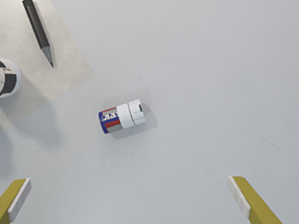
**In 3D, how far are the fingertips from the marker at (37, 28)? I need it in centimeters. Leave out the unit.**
32.6

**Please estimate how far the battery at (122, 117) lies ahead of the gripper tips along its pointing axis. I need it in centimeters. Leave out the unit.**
24.5

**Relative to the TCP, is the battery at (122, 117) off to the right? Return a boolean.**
false

